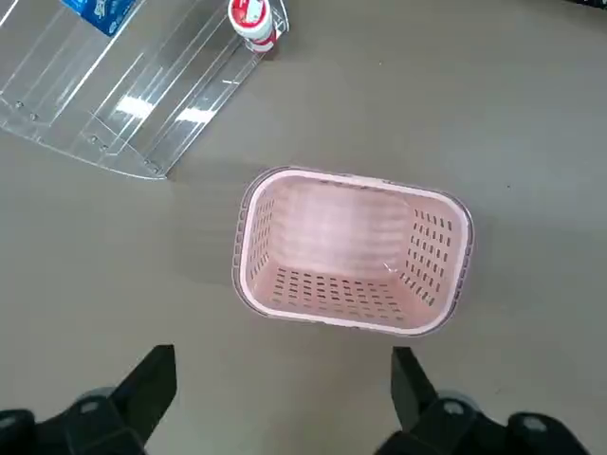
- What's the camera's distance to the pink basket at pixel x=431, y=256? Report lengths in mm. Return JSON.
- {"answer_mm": 548}
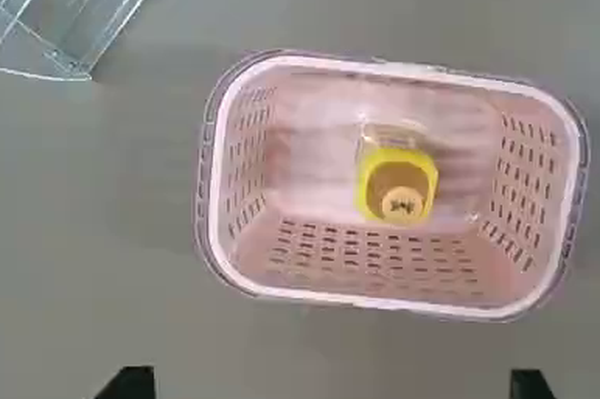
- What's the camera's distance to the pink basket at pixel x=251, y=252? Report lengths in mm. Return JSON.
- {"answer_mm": 526}
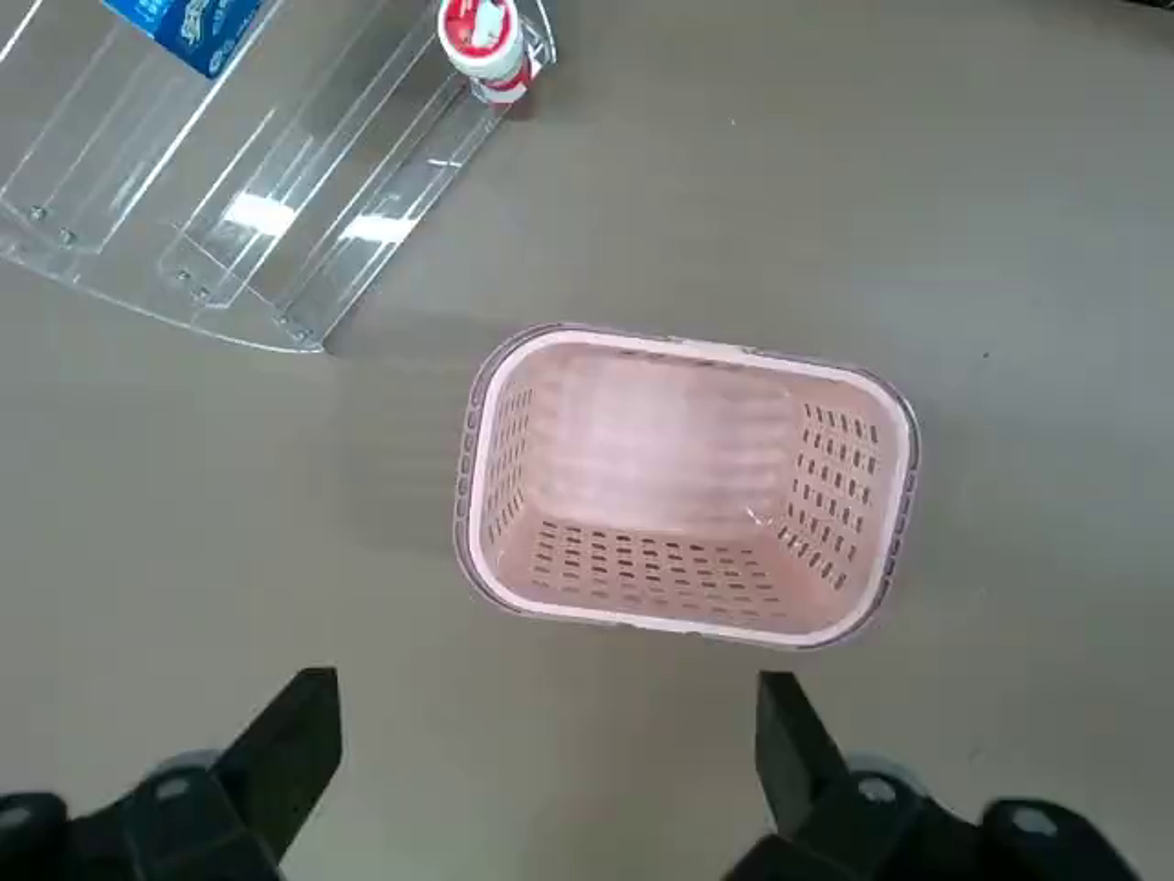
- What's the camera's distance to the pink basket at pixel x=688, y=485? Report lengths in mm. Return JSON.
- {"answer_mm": 644}
